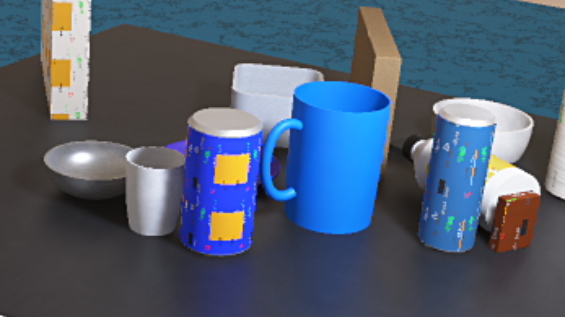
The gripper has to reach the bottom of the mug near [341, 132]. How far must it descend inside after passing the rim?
Around 4.7 inches.
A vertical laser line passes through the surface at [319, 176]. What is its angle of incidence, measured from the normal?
Around 88 deg.
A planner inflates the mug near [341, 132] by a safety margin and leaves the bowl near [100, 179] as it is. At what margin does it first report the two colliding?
Around 4.8 inches.
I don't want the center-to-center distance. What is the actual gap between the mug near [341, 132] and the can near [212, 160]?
Around 0.8 inches.
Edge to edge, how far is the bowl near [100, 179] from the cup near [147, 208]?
Around 0.7 inches.
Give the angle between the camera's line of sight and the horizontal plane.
Around 22 deg.
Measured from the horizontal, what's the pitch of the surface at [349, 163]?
Around 89 deg.
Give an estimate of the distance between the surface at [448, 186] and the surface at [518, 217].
Around 3.3 inches.
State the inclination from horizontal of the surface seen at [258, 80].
Around 90 deg.
